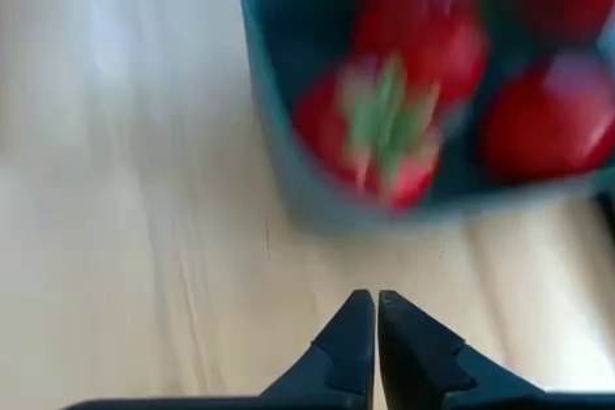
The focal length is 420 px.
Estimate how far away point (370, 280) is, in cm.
21.9
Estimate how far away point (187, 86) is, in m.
0.226
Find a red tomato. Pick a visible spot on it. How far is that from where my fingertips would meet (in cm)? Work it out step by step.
Where the fingertips would meet: pixel (383, 309), depth ≈ 10.9 cm
Red tomato: pixel (556, 119), depth ≈ 20.5 cm
Forward = object depth - fingertip depth = 20.5 - 10.9 = 9.6 cm
Right of the fingertips ≈ 9.4 cm
Down from the fingertips ≈ -7.6 cm
Distance = sqrt(forward^2 + right^2 + down^2) = sqrt(9.6^2 + 9.4^2 + (-7.6)^2) = 15.4 cm
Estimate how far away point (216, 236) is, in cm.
20.6
